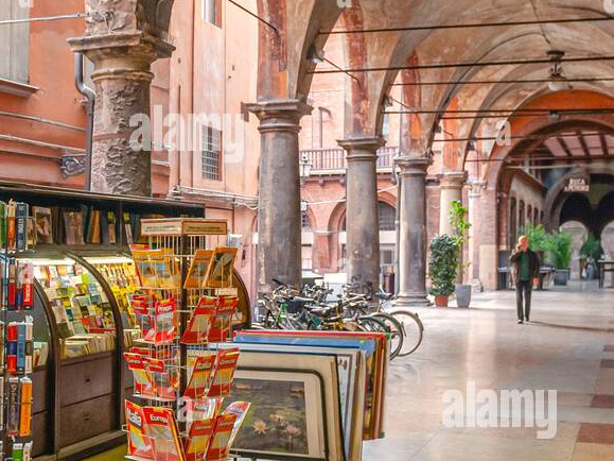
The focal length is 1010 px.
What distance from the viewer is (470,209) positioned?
29.7m

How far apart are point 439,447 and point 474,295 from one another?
1895cm

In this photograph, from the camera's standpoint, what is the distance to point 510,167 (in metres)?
31.7

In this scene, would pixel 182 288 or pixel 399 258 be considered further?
pixel 399 258

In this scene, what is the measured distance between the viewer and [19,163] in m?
14.0

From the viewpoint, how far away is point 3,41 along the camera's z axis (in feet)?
44.7

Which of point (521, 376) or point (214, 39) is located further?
point (214, 39)

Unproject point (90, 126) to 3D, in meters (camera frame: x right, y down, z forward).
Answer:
(-3.36, -1.60, 15.34)

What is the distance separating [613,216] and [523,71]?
24.4m

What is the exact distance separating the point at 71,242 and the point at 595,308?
634 inches

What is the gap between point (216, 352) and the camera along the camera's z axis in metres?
4.63

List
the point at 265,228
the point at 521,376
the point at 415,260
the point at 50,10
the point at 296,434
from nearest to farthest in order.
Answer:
1. the point at 296,434
2. the point at 521,376
3. the point at 265,228
4. the point at 50,10
5. the point at 415,260

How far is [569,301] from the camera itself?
2414 centimetres

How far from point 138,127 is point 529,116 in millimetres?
23591

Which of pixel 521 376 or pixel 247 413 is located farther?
pixel 521 376

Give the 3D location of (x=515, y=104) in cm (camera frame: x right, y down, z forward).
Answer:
(586, -358, 2934)

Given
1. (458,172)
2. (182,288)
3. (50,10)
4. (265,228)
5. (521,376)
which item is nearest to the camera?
(182,288)

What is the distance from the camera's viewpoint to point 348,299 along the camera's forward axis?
37.9ft

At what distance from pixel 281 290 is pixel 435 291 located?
910cm

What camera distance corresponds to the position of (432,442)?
687 centimetres

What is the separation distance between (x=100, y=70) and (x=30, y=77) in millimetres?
6565

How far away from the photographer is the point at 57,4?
15137 millimetres

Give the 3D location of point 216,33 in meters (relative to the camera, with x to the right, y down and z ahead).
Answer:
(-1.87, -4.08, 20.66)
